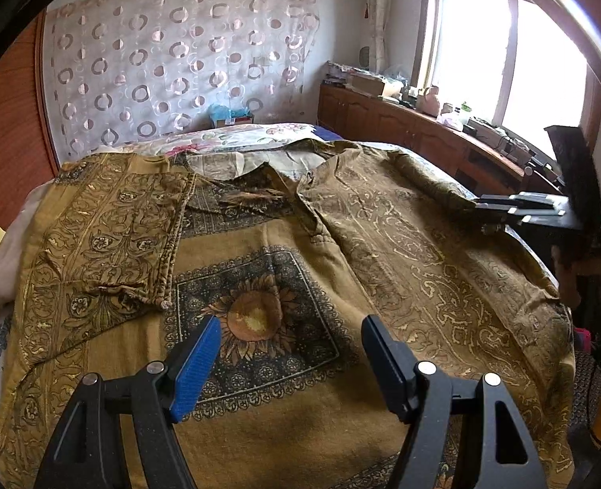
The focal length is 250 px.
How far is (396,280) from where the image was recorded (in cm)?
17.5

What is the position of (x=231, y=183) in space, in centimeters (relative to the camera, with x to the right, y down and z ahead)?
(-7.2, -6.5, 24.9)

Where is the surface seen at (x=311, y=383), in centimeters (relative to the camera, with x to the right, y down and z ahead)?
(0.6, 6.9, 11.0)

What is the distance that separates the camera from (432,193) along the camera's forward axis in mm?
277

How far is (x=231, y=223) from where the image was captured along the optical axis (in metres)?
0.197

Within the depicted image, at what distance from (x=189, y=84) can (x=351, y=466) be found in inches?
79.83

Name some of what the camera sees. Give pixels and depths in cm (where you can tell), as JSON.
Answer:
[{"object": "wooden cabinet", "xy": [408, 125], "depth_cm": 129.7}, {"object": "circle-patterned curtain", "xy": [177, 57]}, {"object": "mustard-gold patterned shirt", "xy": [305, 245], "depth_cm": 18.5}]

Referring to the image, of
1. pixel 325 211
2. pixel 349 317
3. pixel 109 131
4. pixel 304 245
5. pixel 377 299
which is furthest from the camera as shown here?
pixel 109 131

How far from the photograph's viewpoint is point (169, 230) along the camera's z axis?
0.180m

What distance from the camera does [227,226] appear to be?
7.62 inches

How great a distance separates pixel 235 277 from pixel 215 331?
0.057 meters

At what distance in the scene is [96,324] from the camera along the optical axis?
10.9 centimetres

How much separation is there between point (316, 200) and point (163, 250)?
14.3 centimetres

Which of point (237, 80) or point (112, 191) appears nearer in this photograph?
point (112, 191)

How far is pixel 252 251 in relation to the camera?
173 mm

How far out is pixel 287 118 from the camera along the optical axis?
6.358ft

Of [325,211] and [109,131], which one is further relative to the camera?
[109,131]

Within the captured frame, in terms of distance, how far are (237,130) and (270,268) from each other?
4.047 feet
